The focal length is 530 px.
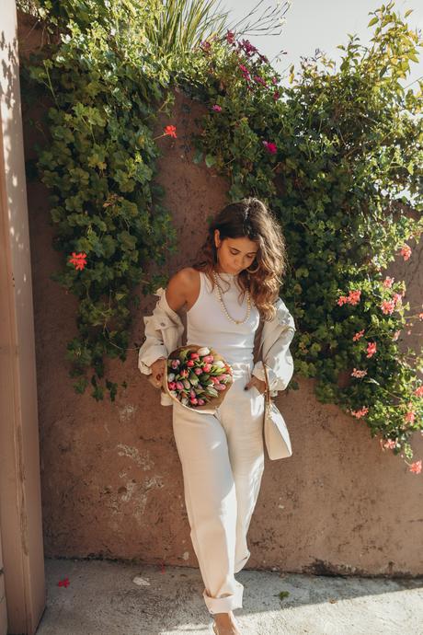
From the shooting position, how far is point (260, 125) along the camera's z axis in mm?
2838

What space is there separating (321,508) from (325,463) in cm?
27

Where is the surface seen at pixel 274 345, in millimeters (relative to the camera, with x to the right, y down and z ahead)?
(322, 143, 2688)

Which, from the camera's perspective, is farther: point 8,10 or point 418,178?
point 418,178

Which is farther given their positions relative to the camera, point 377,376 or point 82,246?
point 377,376

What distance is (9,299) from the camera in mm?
2287

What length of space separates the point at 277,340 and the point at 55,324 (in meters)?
1.19

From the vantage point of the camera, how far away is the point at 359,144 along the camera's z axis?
2.94 metres

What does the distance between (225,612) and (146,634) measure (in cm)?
44

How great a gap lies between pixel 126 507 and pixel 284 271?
1606mm

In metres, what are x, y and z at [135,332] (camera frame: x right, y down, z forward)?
(-0.42, 0.08, 2.89)

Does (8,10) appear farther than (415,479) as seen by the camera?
No

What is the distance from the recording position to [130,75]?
253 centimetres

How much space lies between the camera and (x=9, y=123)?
7.40 feet

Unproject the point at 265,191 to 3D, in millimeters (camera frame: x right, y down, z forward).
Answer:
(291, -680, 2852)

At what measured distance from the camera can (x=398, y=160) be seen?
2902mm

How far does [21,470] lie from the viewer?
7.77ft

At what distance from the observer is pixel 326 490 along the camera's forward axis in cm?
314

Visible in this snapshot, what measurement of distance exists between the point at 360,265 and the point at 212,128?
1.11 metres

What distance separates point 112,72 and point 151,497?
226cm

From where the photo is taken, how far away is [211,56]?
2834mm
